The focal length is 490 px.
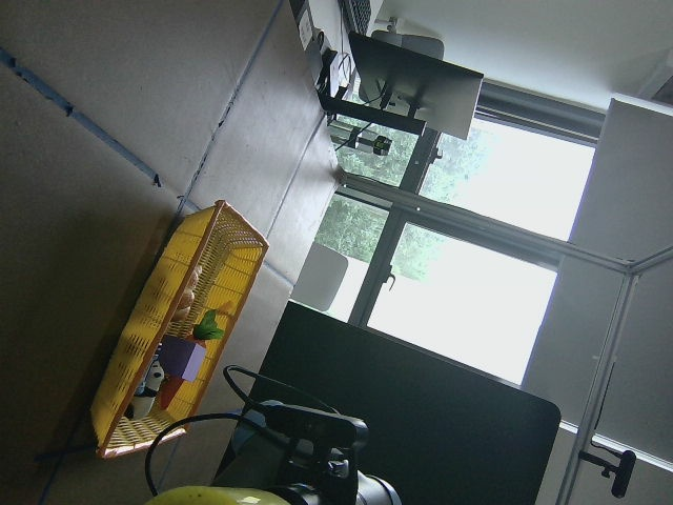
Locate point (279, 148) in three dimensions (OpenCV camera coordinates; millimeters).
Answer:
(-124, -228, 1048)

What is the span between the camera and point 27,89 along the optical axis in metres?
0.440

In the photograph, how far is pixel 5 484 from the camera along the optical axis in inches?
23.35

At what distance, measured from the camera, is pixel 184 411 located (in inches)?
36.71

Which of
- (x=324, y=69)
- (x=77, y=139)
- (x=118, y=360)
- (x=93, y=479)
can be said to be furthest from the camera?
(x=324, y=69)

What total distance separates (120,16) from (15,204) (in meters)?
0.222

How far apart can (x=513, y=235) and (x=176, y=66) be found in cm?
112.9

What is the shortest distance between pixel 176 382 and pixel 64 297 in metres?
0.362

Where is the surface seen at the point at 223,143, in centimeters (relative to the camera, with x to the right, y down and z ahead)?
(-18.8, -18.5, 81.2)

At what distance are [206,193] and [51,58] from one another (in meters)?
0.376

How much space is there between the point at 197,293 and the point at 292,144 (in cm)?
41.8

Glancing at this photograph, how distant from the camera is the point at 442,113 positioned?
1.357 meters

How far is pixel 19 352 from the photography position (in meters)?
0.542

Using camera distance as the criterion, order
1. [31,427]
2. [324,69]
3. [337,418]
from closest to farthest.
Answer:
[337,418]
[31,427]
[324,69]

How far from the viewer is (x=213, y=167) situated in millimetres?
813

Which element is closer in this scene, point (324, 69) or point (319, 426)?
point (319, 426)

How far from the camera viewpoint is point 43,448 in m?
0.639

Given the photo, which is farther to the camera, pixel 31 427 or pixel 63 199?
pixel 31 427

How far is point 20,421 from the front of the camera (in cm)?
58.1

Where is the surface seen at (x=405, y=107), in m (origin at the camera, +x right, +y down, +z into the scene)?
(0.195, -0.420, 1.393)

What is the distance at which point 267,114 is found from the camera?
0.932 metres

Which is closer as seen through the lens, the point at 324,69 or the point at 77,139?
the point at 77,139

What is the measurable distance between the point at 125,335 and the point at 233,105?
397mm
